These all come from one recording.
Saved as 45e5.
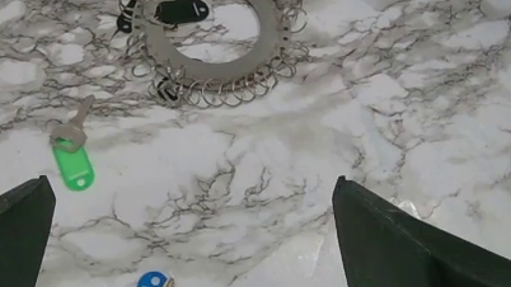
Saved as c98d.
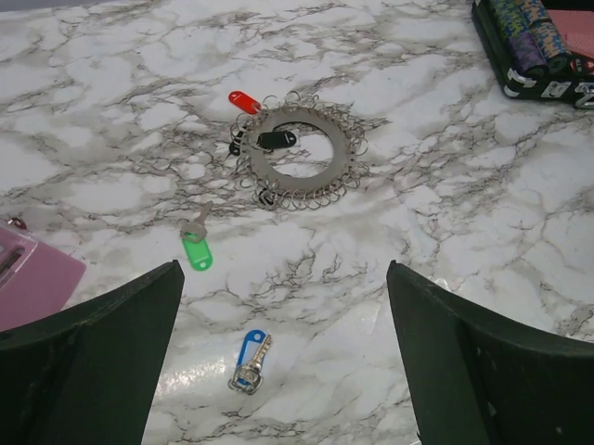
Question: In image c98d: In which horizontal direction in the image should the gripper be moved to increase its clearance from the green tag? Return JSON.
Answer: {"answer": "right"}

